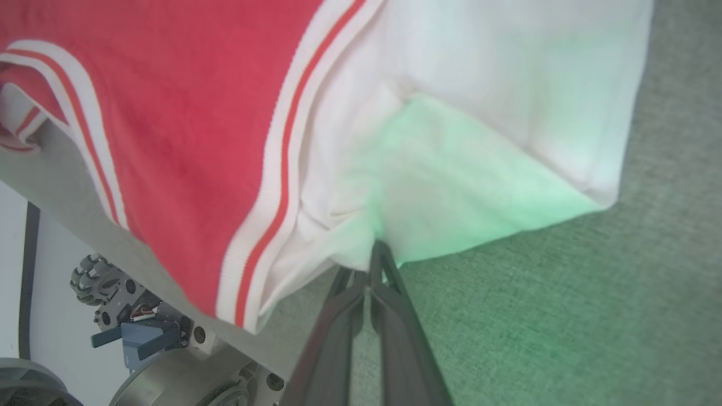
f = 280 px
Operator: In this picture, how far from the camera is point (458, 184)? Measure in cm.
Robot: about 7.3 cm
Operator: I'd like to know the distance between point (532, 32) and point (552, 65). Measure in cm.
Robot: about 0.9 cm
Operator: Point (532, 32) — depth? Measure in cm.
Robot: about 6.3 cm
Operator: Looking at this photo, what's the depth of point (529, 310)? Measure in cm.
Robot: about 8.5 cm
Operator: Depth to point (330, 164), please. Measure in cm.
Robot: about 9.2 cm
Operator: Range to point (552, 65)? Measure in cm.
Robot: about 6.4 cm
Operator: Please tell me the depth of point (469, 339) as seen from the camera. Measure in cm.
Robot: about 9.3 cm
Operator: What is the distance between the camera and point (638, 345)? Measure in cm.
Robot: about 7.6 cm
